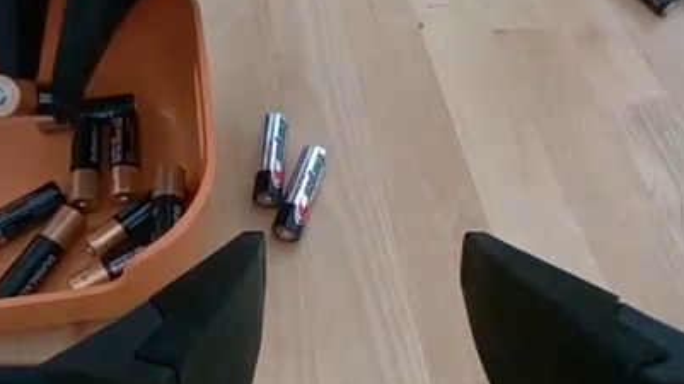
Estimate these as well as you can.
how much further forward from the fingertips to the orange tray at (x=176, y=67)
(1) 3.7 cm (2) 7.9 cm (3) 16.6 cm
3

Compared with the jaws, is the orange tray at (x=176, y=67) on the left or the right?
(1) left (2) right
1

